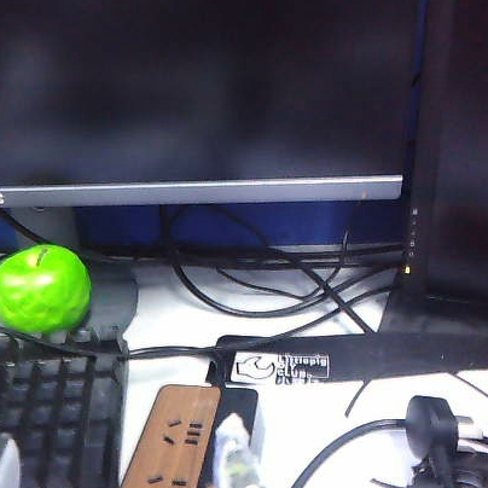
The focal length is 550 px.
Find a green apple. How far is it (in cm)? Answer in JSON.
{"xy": [40, 286], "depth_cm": 43.1}
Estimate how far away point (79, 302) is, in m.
0.451
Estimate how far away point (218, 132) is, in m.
0.395
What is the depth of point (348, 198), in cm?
39.9
